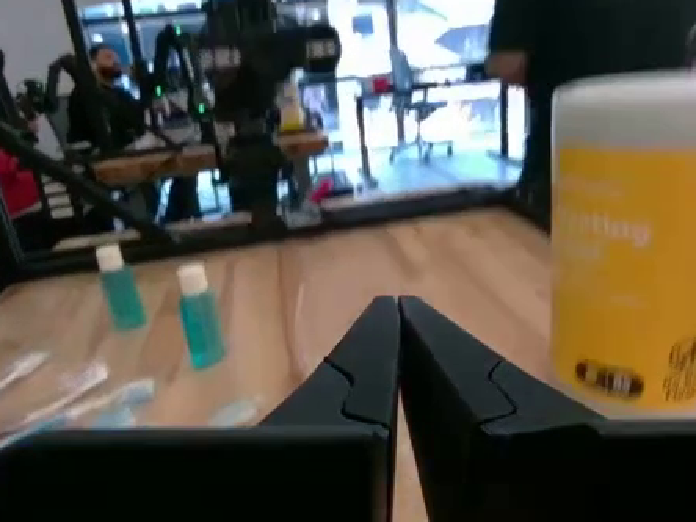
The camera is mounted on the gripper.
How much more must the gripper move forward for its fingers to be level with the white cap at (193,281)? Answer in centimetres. 30.4
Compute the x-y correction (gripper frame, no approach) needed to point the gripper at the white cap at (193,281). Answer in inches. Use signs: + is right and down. [-6.0, 5.4]
